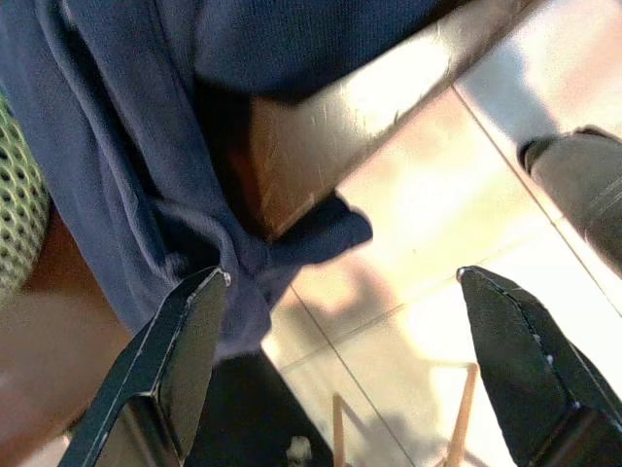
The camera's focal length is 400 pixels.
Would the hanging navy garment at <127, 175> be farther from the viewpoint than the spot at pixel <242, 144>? no
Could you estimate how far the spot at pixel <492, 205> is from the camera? 74.5 centimetres
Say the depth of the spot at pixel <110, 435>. 6.0 centimetres
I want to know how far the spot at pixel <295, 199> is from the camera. 17.6 centimetres
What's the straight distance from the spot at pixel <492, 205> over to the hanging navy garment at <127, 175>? 72.2 centimetres
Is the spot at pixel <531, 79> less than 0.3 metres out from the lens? no
